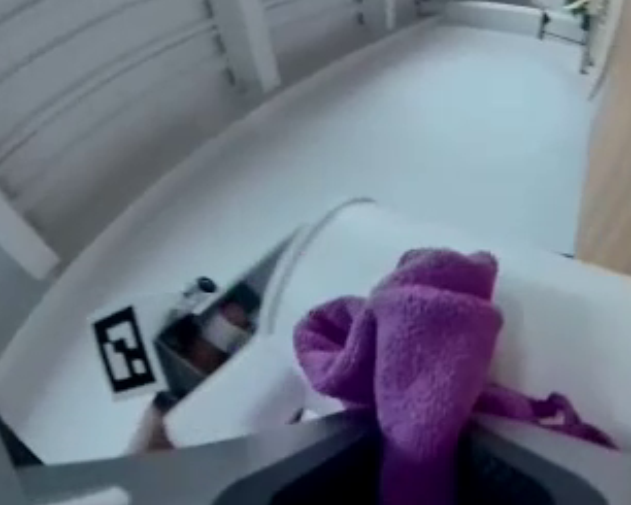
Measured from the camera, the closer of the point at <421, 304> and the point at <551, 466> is the point at <551, 466>.
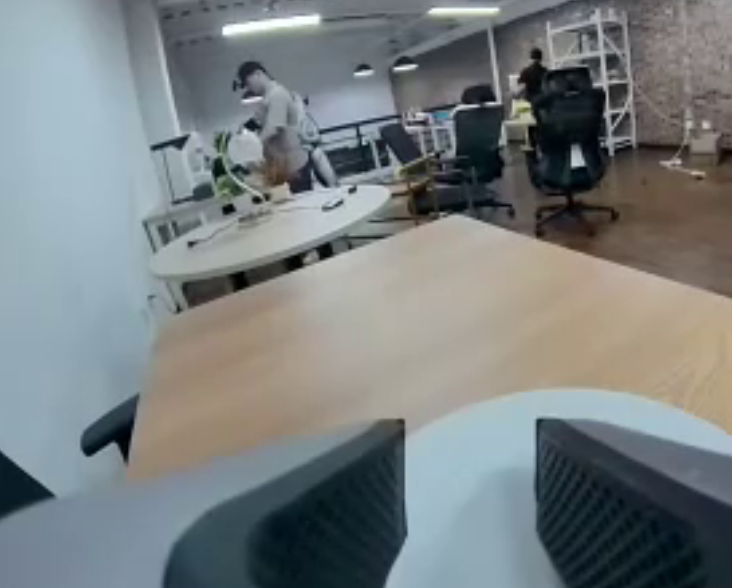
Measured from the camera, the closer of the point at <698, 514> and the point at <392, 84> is the point at <698, 514>.
